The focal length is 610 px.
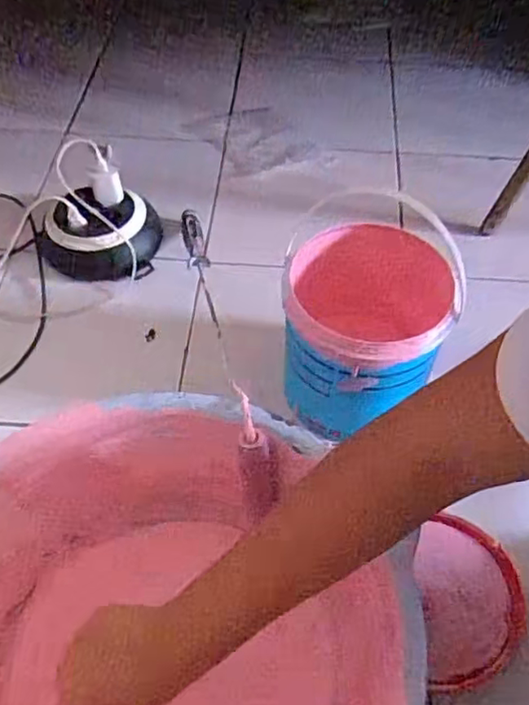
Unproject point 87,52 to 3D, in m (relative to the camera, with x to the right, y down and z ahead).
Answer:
(-0.302, -0.509, 1.131)

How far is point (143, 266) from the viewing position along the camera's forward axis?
3.096 ft

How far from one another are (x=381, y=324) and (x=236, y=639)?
51.4 cm

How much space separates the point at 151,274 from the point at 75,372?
0.599 feet

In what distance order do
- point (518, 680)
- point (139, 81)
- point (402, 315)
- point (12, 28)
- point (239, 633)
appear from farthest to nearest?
point (139, 81)
point (12, 28)
point (402, 315)
point (518, 680)
point (239, 633)

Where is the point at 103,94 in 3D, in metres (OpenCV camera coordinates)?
(-0.300, -0.477, 1.227)

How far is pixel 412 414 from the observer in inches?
15.18

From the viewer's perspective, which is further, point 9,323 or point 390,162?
point 390,162

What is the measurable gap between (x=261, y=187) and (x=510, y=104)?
45.2cm

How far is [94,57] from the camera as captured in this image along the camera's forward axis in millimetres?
1139

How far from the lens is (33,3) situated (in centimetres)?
104.6

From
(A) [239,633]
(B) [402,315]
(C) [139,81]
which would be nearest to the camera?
(A) [239,633]

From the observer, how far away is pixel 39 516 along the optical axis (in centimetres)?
60.4

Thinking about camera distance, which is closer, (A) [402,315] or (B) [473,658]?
(B) [473,658]

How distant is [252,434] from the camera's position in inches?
21.76

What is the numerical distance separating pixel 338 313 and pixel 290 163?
42.3cm

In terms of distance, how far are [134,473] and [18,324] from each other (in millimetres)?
379

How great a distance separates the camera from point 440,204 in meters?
1.193

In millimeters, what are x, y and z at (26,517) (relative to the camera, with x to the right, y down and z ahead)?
(-232, 163, 594)

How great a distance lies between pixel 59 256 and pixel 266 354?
354 millimetres

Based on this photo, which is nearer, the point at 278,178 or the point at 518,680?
the point at 518,680

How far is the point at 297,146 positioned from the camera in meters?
1.155

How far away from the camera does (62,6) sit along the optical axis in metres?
1.046
